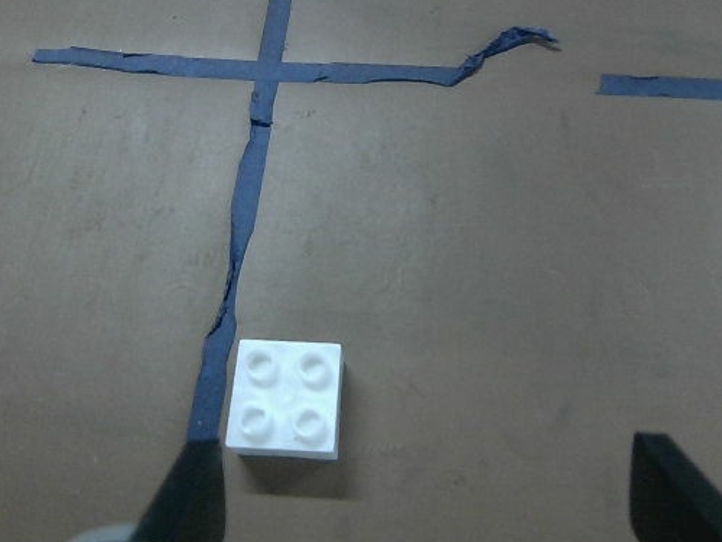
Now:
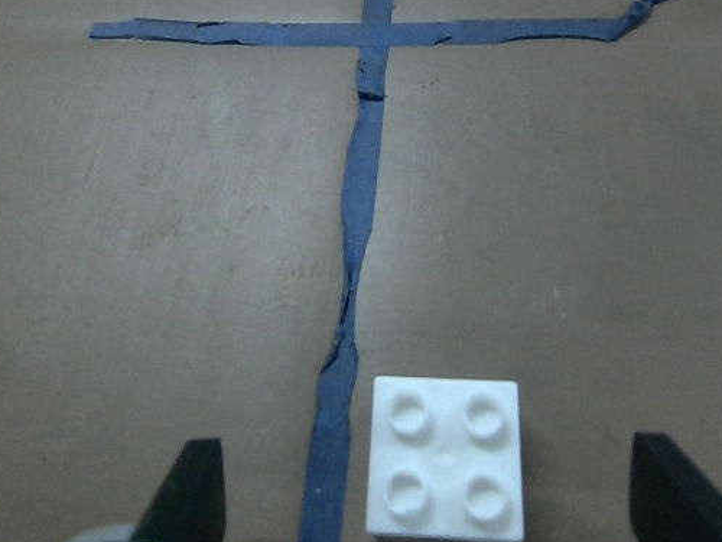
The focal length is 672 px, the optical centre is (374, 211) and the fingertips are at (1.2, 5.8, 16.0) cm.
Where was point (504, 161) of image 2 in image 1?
[359, 179]
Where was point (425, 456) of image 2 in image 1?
[271, 395]
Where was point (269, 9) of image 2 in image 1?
[183, 44]
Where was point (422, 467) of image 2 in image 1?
[267, 403]
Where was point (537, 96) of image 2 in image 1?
[389, 128]
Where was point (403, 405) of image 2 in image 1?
[258, 359]
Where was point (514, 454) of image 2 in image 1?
[333, 394]
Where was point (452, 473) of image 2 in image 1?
[288, 406]
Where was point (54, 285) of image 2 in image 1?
[0, 266]
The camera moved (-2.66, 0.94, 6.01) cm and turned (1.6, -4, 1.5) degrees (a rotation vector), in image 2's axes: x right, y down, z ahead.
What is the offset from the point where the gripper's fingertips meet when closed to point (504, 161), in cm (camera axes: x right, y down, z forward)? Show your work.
Same point in image 1: (359, 179)
Lens distortion: small
Without the rotation = (359, 179) rotated by (-1.6, 4, -1.5) degrees = (405, 198)
Shift in x = 405 − 504 = -99 px
Pixels from centre = 405 − 374 = 31 px
Depth = (focal length × move right − pixels from centre × move ahead) / shift = (672 × (-2.66) − 31 × 6.01) / (-99) = (-1787.52 − 186.31) / (-99) = -1973.83 / (-99) = 19.9 cm
Right of the camera = (x − centre x) × depth / focal length = (504 − 374) × 19.9 / 672 = 3.8 cm
Down from the camera = (y − centre y) × depth / focal length = (161 − 211) × 19.9 / 672 = -1.5 cm
From the fingertips = (right, down, depth) − fingertips = (3.8, -1.5, 19.9) − (1.2, 5.8, 16.0) = (2.6, -7.3, 3.9) cm
Between the fingers? no
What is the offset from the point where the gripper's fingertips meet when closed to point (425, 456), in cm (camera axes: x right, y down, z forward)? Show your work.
Same point in image 1: (271, 395)
Lens distortion: small
Without the rotation = (271, 395) rotated by (-1.6, 4, -1.5) degrees = (323, 416)
Shift in x = 323 − 425 = -102 px
Pixels from centre = 323 − 374 = -51 px
Depth = (focal length × move right − pixels from centre × move ahead) / shift = (672 × (-2.66) − (-51) × 6.01) / (-102) = (-1787.52 − (-306.51)) / (-102) = -1481.01 / (-102) = 14.5 cm
Right of the camera = (x − centre x) × depth / focal length = (425 − 374) × 14.5 / 672 = 1.1 cm
Down from the camera = (y − centre y) × depth / focal length = (456 − 211) × 14.5 / 672 = 5.3 cm
From the fingertips = (right, down, depth) − fingertips = (1.1, 5.3, 14.5) − (1.2, 5.8, 16.0) = (-0.1, -0.5, -1.5) cm
Between the fingers? yes
